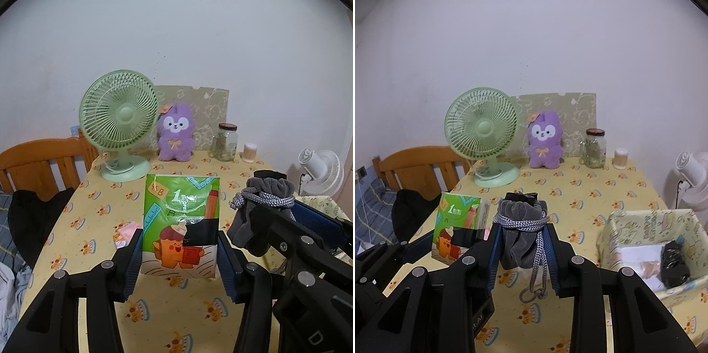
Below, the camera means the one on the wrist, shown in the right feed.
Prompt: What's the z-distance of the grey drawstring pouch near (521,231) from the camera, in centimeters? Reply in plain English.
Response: The grey drawstring pouch near (521,231) is at a depth of 11.2 centimeters.

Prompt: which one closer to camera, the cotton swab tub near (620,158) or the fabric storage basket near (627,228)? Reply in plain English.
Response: In the comparison between the cotton swab tub near (620,158) and the fabric storage basket near (627,228), the closer to the camera is the fabric storage basket.

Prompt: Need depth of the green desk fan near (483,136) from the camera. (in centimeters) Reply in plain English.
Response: The green desk fan near (483,136) has a depth from the camera of 43.1 centimeters.

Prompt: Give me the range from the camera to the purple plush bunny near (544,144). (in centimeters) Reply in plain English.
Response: From the lens, the purple plush bunny near (544,144) is about 60.3 centimeters away.

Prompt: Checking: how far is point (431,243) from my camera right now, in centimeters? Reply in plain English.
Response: Looking through the camera, point (431,243) is about 13.5 centimeters away.

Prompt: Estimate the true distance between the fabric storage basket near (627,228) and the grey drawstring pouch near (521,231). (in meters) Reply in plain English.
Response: The fabric storage basket near (627,228) and the grey drawstring pouch near (521,231) are 0.227 meters apart.

